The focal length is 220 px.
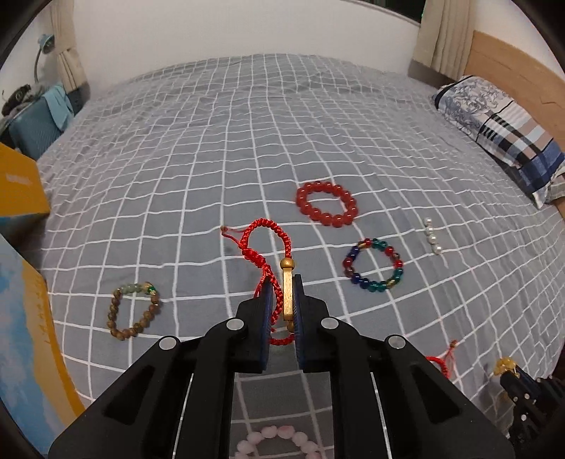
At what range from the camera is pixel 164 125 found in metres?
0.427

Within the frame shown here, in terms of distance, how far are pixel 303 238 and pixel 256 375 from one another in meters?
0.136

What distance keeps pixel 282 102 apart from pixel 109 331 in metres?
0.601

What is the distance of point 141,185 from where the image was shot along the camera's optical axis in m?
0.266

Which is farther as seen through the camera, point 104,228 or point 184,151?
point 184,151

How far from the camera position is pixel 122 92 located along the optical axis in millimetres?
582

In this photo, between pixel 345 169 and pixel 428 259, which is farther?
pixel 345 169

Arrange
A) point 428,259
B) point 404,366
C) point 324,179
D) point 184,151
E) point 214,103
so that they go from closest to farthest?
1. point 404,366
2. point 428,259
3. point 324,179
4. point 184,151
5. point 214,103

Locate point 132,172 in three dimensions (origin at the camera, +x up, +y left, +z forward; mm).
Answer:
(101, 250, 292)

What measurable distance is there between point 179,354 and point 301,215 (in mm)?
199

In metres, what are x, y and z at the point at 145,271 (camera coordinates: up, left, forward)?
(-0.039, 0.136, 0.184)

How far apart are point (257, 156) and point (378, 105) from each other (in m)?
0.517

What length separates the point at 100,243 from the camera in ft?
0.646

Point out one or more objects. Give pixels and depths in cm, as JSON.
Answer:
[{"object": "grey white-checked bedspread", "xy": [212, 141], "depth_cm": 35.9}, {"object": "gold tube bead", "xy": [287, 294], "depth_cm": 11.1}]

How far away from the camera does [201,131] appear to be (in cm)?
39.4

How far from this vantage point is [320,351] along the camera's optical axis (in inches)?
2.59

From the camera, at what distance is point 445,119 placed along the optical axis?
60.4 centimetres

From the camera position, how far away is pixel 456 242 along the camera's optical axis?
0.225 m
